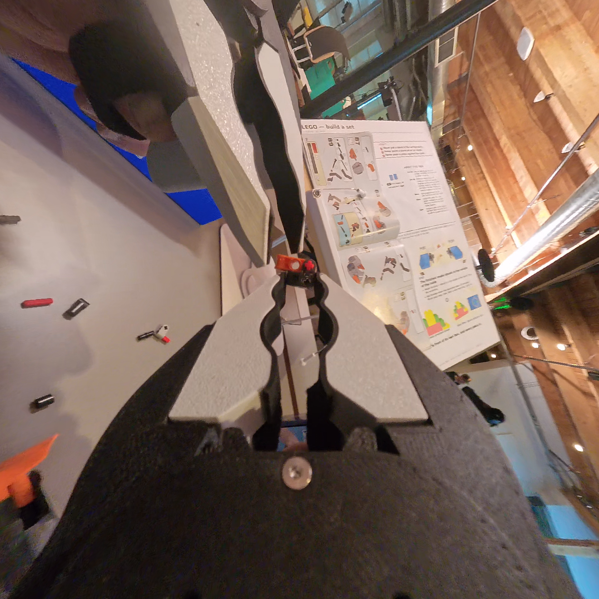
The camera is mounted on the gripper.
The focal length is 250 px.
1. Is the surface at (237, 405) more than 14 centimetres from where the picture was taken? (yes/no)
No.
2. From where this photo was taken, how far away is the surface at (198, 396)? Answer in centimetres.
6.8
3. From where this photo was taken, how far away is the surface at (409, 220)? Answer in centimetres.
42.7
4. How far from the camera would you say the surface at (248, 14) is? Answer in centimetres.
11.4
